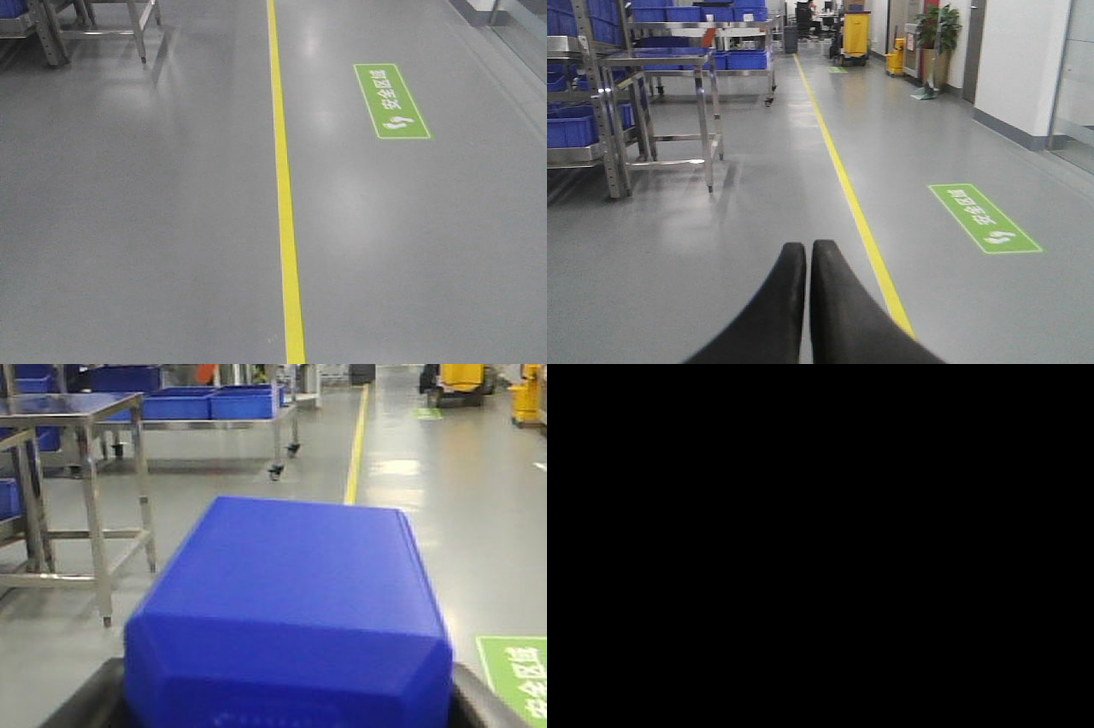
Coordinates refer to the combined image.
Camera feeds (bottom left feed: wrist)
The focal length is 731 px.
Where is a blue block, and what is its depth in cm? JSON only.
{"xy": [281, 630], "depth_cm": 9.7}
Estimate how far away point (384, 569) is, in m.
0.111
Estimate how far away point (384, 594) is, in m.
0.103
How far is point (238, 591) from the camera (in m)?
0.107
